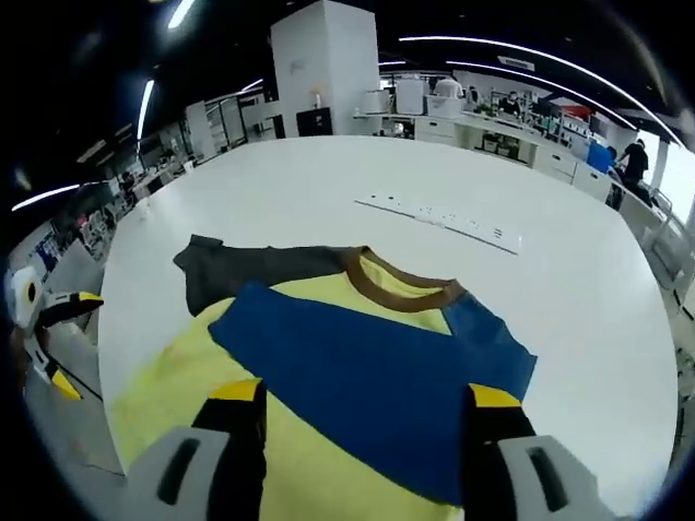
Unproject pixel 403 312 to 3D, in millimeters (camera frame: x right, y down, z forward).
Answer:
(55, 51, 215)

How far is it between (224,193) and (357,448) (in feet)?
2.277

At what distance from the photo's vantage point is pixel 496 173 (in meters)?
0.529

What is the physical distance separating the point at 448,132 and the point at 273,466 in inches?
91.61

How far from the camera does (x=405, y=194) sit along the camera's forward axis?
1.393 feet

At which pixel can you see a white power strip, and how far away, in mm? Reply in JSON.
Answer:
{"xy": [442, 216], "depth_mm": 352}

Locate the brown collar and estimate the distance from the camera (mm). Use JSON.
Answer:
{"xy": [395, 284], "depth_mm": 243}

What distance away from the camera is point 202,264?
1.050ft

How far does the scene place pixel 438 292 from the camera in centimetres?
22.6

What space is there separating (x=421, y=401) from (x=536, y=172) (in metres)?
0.853

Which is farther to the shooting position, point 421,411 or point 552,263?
point 552,263

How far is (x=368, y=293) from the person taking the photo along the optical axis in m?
0.239

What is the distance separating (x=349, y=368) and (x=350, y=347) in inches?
0.77

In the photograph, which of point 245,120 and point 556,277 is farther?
point 245,120

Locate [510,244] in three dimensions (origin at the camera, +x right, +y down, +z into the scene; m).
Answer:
(0.243, -0.030, 0.283)

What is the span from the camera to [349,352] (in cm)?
18.6

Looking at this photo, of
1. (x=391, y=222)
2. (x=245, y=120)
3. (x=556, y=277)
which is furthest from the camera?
(x=245, y=120)

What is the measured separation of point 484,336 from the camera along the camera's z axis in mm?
178

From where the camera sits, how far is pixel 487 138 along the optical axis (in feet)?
11.368
